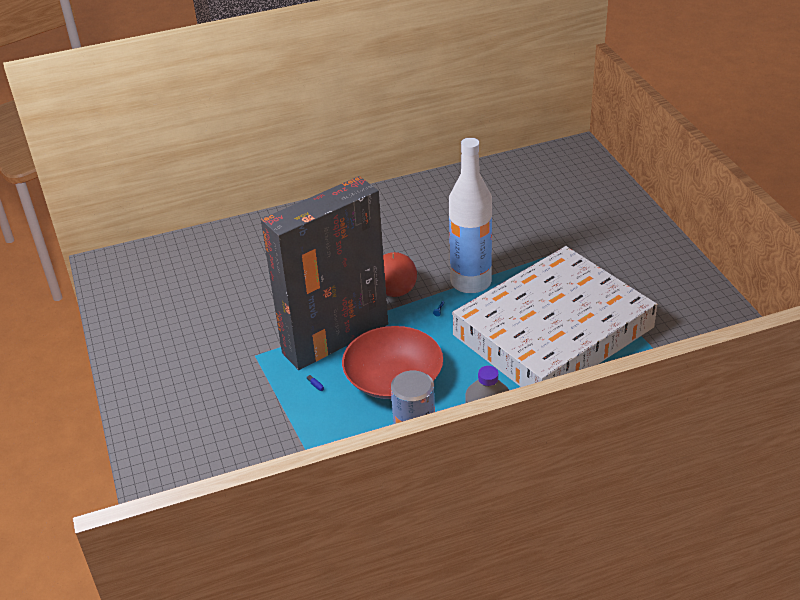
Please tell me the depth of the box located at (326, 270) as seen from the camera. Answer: Approximately 1.81m.
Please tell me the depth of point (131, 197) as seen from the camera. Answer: Approximately 2.15m.
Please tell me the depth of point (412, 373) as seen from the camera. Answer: Approximately 1.71m.
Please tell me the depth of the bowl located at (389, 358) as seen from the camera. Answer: Approximately 1.91m.
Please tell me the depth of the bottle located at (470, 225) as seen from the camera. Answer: Approximately 1.93m.
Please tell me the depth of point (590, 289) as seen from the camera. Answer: Approximately 1.94m.
